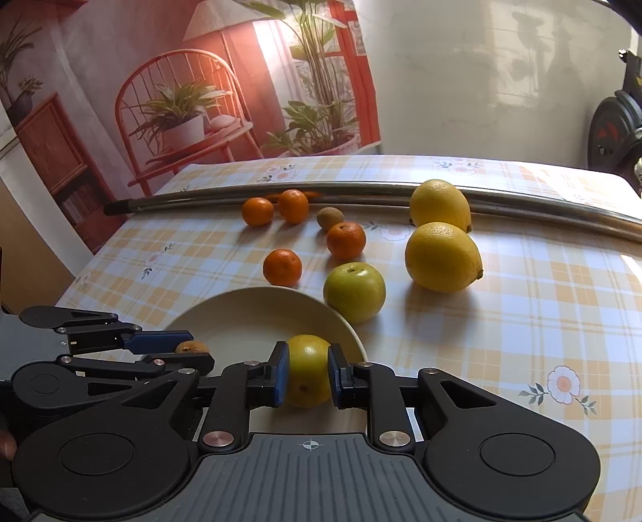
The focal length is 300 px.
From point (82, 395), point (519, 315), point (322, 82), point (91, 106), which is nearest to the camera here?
point (82, 395)

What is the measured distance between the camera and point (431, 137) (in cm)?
119.4

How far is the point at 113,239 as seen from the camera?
0.484m

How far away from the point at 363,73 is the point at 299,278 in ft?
3.349

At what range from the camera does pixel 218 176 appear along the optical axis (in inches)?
20.84

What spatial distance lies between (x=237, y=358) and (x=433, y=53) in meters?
1.336

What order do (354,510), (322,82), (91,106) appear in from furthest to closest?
(322,82), (91,106), (354,510)

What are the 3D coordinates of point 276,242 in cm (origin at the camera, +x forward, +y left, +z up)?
(33.7, 3.5, 4.3)

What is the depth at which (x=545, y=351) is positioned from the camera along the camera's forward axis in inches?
6.60

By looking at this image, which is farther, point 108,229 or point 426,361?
point 108,229

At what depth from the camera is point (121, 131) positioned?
0.732 metres

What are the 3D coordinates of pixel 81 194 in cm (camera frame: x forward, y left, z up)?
(77.8, 77.3, 29.4)

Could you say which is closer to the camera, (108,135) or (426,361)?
(426,361)

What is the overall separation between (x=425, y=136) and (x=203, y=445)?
1.460 m

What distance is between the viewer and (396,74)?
1.024 meters

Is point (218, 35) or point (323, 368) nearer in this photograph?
point (323, 368)

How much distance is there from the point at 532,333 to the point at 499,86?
128.5 cm

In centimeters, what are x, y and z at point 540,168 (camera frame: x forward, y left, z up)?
(32.2, -34.8, 16.8)

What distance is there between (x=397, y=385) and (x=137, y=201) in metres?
0.595

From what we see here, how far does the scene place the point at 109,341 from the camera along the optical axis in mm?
188

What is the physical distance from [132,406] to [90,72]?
3.387 feet

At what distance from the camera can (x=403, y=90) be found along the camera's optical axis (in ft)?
3.510

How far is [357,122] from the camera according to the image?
103.7cm
